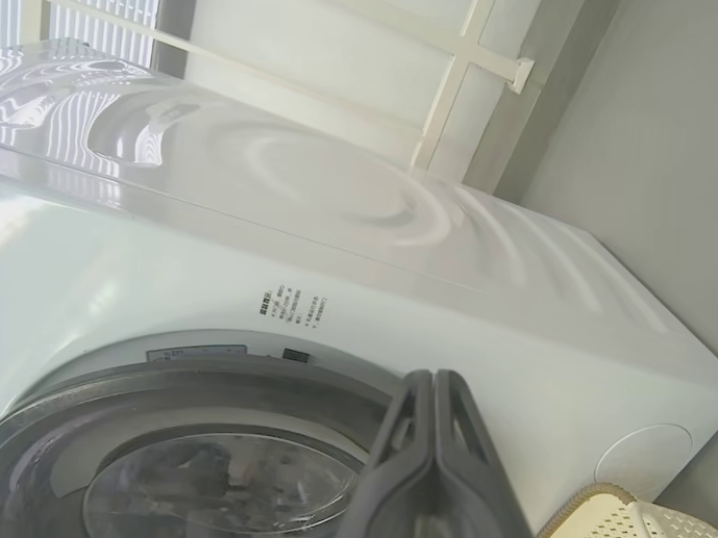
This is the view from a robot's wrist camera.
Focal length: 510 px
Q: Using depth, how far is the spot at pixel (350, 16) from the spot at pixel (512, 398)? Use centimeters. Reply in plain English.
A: Straight-line distance, the spot at pixel (350, 16) to the spot at pixel (512, 398): 113.9 cm.
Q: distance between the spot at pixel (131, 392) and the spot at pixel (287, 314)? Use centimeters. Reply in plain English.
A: The vector from the spot at pixel (131, 392) to the spot at pixel (287, 314) has a length of 12.4 cm.
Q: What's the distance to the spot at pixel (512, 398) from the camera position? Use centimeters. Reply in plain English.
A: From where the picture was taken, the spot at pixel (512, 398) is about 45.8 cm away.
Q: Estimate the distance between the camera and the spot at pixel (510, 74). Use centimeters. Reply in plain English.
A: The range from the camera to the spot at pixel (510, 74) is 128.0 cm.
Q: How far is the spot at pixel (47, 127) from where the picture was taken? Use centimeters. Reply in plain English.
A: The distance from the camera to the spot at pixel (47, 127) is 46.2 cm.
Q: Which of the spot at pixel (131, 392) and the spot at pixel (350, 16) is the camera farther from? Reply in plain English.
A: In terms of distance to the camera, between the spot at pixel (131, 392) and the spot at pixel (350, 16) the larger belongs to the spot at pixel (350, 16).
